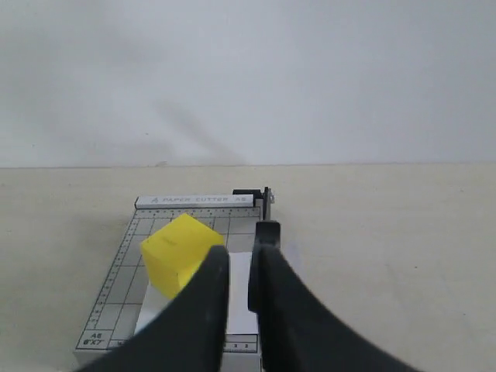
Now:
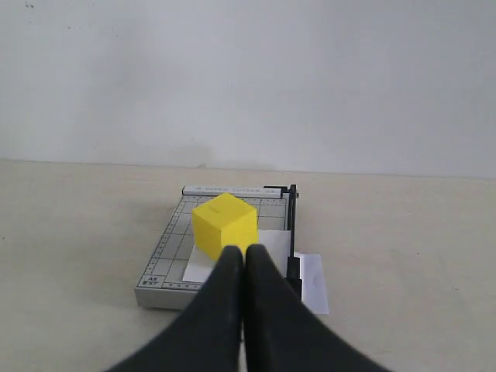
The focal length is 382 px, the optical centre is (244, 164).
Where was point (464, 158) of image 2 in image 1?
[459, 141]
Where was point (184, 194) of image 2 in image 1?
[137, 208]
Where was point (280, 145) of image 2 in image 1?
[250, 136]
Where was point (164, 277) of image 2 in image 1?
[111, 331]
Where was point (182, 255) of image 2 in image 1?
[134, 297]
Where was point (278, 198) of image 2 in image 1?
[250, 206]
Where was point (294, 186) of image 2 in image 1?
[268, 189]
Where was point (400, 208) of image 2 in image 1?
[391, 206]
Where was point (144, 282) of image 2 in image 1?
[85, 341]
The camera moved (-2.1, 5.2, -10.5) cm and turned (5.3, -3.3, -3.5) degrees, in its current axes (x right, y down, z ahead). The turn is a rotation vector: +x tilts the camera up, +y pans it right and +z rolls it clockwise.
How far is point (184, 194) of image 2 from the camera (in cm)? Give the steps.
In image 1: (137, 208)
Lens distortion: small
Corrected for the turn = (137, 208) rotated by (-5.3, 3.3, 3.5) degrees = (155, 237)
Parallax in y = 237 - 194 = 43 px
Pixels from centre = 237 - 164 = 73 px
Depth = (focal length · move down - pixels from centre · move ahead) / parallax = (382 · 5.2 - 73 · (-10.5)) / 43 = (1986.4 - (-766.5)) / 43 = 2752.9 / 43 = 64.0 cm
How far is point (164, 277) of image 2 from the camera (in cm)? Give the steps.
In image 1: (111, 331)
Lens distortion: small
Corrected for the turn = (111, 331) rotated by (-5.3, 3.3, 3.5) degrees = (119, 363)
Parallax in y = 363 - 277 = 86 px
Pixels from centre = 363 - 164 = 199 px
Depth = (focal length · move down - pixels from centre · move ahead) / parallax = (382 · 5.2 - 199 · (-10.5)) / 86 = (1986.4 - (-2089.5)) / 86 = 4075.9 / 86 = 47.4 cm
